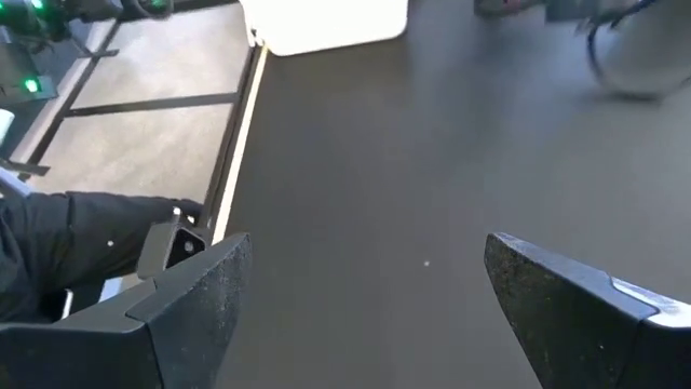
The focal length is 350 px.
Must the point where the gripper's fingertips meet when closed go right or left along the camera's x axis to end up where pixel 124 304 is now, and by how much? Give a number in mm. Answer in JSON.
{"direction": "left", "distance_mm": 51}

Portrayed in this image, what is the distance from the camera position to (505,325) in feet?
0.832

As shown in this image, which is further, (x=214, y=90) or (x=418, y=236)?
(x=214, y=90)

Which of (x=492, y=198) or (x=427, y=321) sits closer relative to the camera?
(x=427, y=321)

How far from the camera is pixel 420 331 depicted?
0.863 ft

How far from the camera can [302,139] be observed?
38.3 cm

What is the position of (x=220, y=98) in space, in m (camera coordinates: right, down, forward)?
(-0.635, -0.490, 1.792)

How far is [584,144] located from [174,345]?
0.356 meters

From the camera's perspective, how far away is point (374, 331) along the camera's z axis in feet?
0.885

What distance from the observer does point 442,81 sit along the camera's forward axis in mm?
385

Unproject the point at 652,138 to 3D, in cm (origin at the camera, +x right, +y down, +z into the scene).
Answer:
(26.7, -4.9, 30.3)

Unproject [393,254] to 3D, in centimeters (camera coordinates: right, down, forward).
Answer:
(4.0, 5.0, 29.7)

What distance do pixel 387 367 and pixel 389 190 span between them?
0.490 ft

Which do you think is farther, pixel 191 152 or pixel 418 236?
pixel 191 152

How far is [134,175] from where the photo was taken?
1639 mm

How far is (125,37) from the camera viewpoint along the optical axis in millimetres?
2326

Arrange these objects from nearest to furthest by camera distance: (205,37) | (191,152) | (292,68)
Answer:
(292,68) < (191,152) < (205,37)

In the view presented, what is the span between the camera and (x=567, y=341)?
7.5 centimetres

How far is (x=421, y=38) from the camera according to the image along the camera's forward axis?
1.404 ft

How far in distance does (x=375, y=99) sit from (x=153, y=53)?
2.268 meters

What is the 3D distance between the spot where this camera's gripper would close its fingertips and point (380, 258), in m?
0.193

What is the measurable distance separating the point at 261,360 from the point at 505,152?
276 millimetres

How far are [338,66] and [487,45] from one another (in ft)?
0.571

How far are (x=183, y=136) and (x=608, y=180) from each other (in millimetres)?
1757

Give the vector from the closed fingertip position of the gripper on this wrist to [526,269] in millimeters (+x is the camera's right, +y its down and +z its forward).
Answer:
(34, 0, -22)

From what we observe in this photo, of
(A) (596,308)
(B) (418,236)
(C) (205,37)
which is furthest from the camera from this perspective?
(C) (205,37)

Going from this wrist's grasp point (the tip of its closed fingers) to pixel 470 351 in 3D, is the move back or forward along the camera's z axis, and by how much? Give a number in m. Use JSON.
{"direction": "forward", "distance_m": 0.141}
